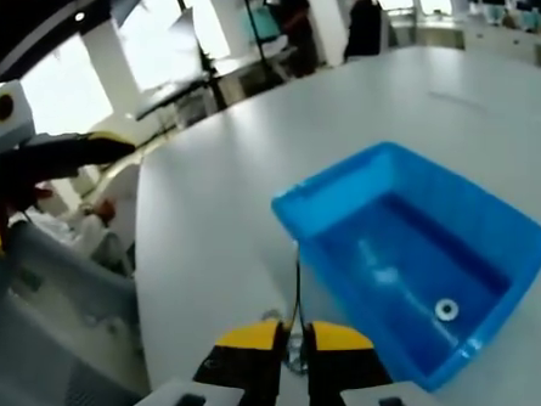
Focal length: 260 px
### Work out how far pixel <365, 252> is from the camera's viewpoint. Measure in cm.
About 19.4 centimeters.

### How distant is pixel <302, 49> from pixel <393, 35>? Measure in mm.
About 1015 millimeters.

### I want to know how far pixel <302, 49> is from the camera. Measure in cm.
About 210.2 centimeters.

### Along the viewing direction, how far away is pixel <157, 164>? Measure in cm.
About 53.9 centimeters.

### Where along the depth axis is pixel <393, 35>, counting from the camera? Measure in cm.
About 129.3 centimeters.

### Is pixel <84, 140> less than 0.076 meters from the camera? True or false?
False.

